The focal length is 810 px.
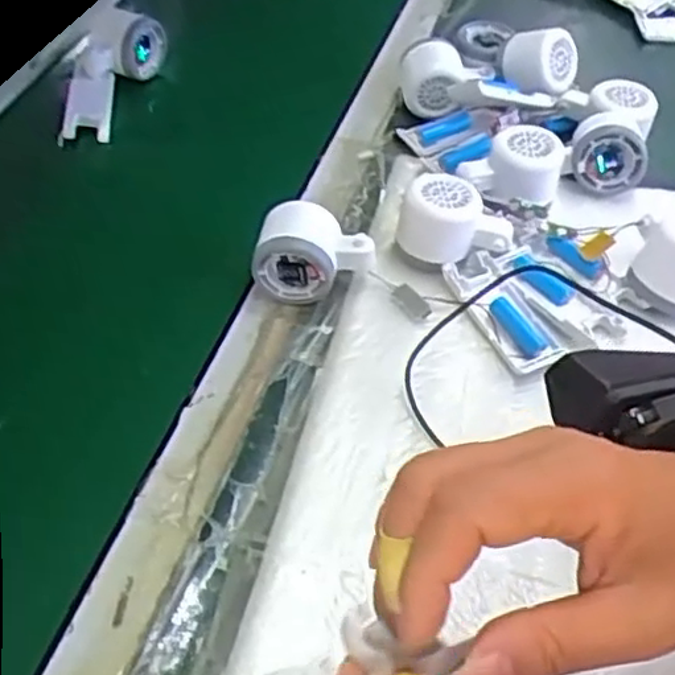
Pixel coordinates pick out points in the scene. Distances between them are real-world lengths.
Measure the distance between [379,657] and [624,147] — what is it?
52.9 cm

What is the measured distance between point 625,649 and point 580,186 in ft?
1.670

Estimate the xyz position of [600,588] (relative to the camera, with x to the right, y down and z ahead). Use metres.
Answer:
(0.078, 0.075, 0.245)

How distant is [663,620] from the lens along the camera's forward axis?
238mm

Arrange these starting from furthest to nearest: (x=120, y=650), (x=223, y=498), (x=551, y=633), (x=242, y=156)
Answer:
(x=242, y=156), (x=223, y=498), (x=120, y=650), (x=551, y=633)

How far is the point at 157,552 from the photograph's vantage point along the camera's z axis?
46.4 cm

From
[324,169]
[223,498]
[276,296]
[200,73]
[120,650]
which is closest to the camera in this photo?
[120,650]

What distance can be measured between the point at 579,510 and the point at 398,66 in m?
0.624

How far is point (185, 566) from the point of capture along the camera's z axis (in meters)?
0.463

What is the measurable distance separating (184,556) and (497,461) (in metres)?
0.274

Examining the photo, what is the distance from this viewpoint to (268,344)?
1.859ft

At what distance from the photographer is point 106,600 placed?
0.446m

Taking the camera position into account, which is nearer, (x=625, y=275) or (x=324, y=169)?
(x=625, y=275)

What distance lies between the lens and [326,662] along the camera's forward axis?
16.68 inches

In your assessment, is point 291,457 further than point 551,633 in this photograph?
Yes

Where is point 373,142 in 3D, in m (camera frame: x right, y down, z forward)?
(0.032, -0.173, 0.716)

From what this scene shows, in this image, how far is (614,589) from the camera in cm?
24.3

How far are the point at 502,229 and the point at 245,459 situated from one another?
0.832 feet

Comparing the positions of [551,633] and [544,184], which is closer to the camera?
[551,633]

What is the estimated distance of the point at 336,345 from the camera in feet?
1.839

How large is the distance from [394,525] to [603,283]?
402mm

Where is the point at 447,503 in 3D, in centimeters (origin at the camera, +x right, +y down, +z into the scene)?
(3.2, 4.8, 23.7)

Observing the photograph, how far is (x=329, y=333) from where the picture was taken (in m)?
0.567
